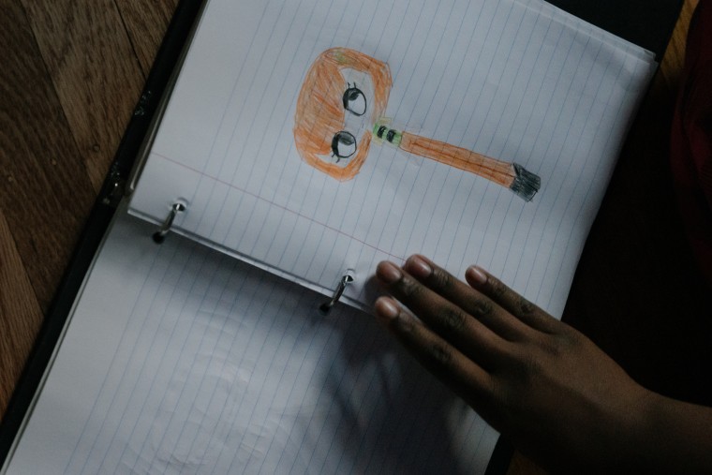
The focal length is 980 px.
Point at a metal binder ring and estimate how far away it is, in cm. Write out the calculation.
Pixel: (337, 292)
Edge pixels: (321, 314), (352, 271)
Apparent span = √((352 - 321)² + (314 - 271)²) = 53 px
True span ≈ 3.0 cm
Depth = focal length × true span / apparent span = 980 × 3.0 / 53 = 55.5 cm
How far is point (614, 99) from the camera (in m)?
0.591
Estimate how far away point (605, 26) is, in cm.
59.2
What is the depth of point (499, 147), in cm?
57.6
